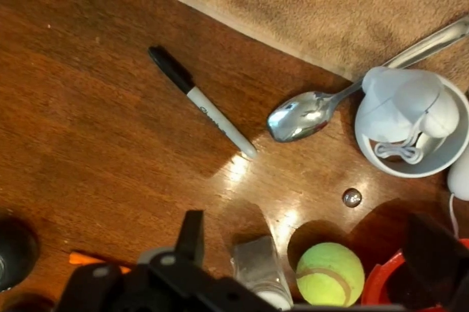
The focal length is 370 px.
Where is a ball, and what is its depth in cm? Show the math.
Position in the image: (329, 267)
Opposite edges: (296, 274), (364, 274)
Size in pixels = 364 - 296 = 68 px
Physical size ≈ 6.1 cm
Distance from the camera = focal length * physical size / size in pixels = 370 * 6.1 / 68 = 33.2 cm
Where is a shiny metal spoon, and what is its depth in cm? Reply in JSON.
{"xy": [302, 115], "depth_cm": 34.3}
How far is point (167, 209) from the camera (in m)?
0.376
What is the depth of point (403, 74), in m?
0.288
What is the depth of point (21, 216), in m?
0.378
